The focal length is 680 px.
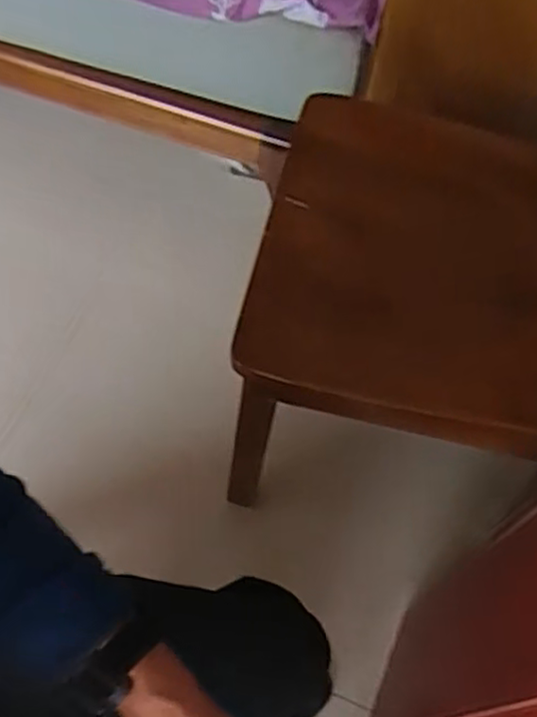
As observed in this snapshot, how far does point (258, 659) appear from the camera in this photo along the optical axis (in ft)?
1.848

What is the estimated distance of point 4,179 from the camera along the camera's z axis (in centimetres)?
167.4

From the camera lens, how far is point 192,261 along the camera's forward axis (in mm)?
1699

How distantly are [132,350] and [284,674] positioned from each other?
136.5 centimetres

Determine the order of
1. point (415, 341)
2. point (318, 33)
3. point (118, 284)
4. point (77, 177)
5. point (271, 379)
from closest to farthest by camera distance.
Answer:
point (271, 379)
point (415, 341)
point (318, 33)
point (77, 177)
point (118, 284)

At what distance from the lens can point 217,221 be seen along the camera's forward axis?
159.8 centimetres

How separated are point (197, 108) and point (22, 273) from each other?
2.429 feet

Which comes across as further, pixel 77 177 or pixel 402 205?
pixel 77 177

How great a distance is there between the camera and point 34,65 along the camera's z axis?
4.626 feet

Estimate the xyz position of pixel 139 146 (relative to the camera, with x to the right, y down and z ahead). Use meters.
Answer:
(-0.270, -0.416, 1.472)

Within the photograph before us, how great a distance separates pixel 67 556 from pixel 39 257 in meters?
1.528

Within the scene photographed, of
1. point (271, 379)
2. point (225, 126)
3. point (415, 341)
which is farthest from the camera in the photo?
point (225, 126)

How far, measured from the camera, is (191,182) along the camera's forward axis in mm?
1517

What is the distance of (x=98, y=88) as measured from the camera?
1.404m

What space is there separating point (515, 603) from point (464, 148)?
1.874ft

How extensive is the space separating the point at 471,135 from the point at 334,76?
31.1cm

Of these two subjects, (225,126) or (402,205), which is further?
(225,126)

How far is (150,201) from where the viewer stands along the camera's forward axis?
1.598 m

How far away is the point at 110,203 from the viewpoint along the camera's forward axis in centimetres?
163.4

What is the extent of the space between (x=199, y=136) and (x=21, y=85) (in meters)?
0.396

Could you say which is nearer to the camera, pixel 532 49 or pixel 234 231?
pixel 532 49

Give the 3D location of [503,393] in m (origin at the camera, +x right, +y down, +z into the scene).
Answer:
(0.244, 0.044, 0.755)

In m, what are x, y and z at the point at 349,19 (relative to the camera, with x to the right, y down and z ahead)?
(0.112, -0.492, 1.163)
